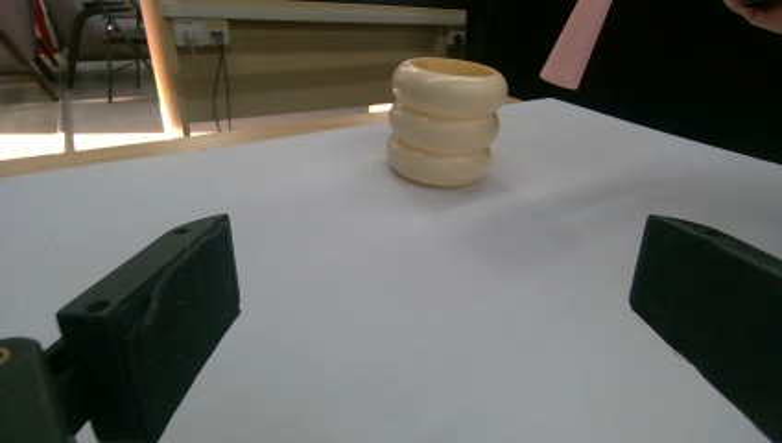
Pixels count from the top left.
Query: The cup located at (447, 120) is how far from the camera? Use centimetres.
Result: 34.0 cm.
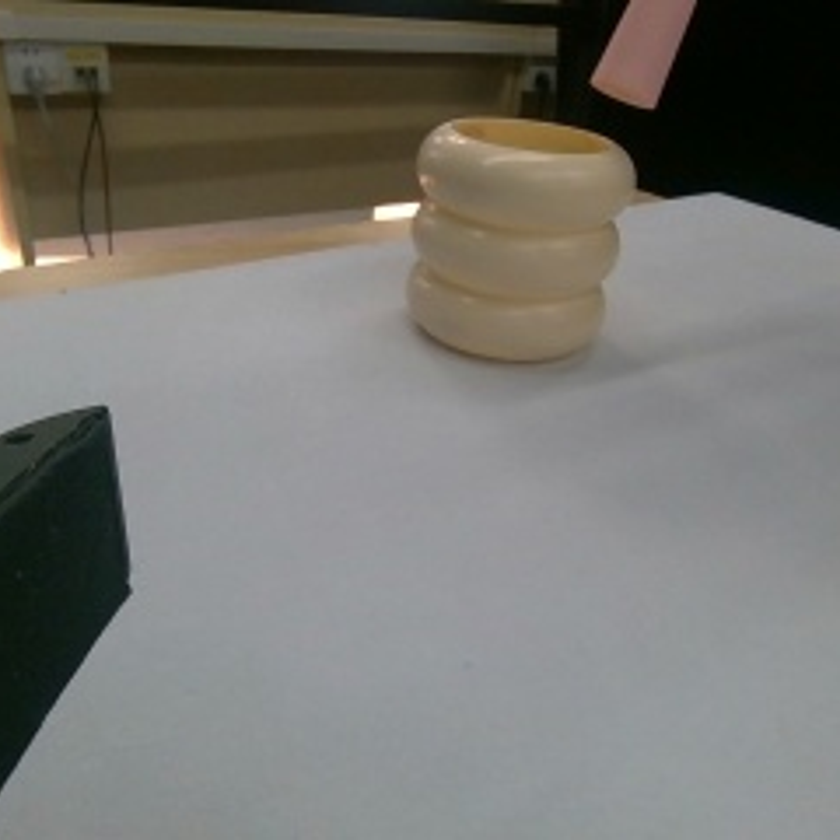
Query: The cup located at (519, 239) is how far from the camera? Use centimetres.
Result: 34.2 cm.
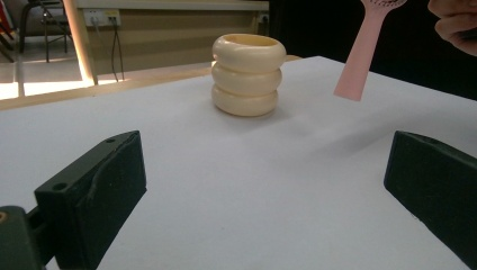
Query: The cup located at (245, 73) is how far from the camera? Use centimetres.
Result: 32.3 cm.
